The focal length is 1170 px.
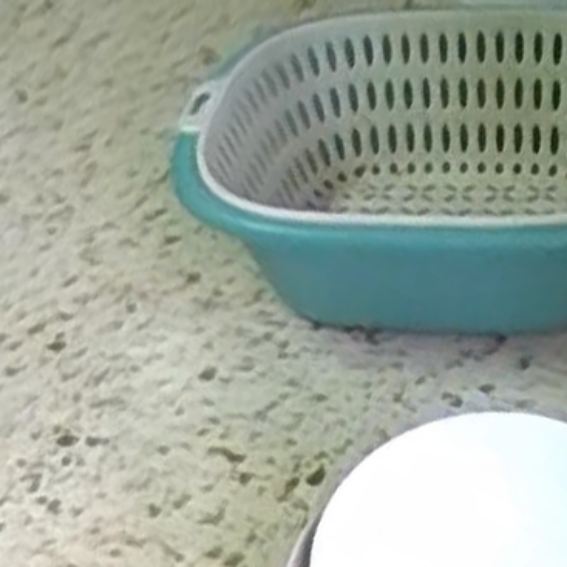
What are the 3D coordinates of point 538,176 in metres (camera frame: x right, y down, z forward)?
(0.133, -0.056, 0.602)

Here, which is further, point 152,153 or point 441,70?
point 152,153

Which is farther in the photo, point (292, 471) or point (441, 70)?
point (441, 70)

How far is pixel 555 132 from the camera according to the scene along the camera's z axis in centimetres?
59.9

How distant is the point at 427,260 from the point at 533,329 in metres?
0.081

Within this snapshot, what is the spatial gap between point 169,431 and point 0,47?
1.370 feet

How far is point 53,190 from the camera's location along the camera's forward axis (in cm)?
66.2

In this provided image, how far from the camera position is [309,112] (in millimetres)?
611

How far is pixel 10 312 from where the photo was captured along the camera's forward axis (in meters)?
0.589

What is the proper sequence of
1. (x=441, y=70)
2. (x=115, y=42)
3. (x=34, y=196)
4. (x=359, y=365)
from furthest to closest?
(x=115, y=42), (x=34, y=196), (x=441, y=70), (x=359, y=365)

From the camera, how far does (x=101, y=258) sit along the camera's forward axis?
0.608m

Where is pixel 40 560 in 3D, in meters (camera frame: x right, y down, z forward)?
(-0.095, 0.108, 0.466)

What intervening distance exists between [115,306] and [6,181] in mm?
142

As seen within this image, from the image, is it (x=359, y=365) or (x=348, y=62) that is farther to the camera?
(x=348, y=62)

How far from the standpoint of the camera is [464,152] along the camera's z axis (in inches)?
24.26

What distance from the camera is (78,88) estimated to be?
77.1 centimetres

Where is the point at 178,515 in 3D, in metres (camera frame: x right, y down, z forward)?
(-0.042, 0.093, 0.471)

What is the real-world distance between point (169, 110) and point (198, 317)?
182 millimetres

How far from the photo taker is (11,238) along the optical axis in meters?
0.648

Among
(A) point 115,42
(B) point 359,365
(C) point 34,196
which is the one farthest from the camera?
(A) point 115,42

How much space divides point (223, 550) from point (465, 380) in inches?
5.12

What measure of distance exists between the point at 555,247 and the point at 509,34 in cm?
17.7

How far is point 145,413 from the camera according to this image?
0.522 meters
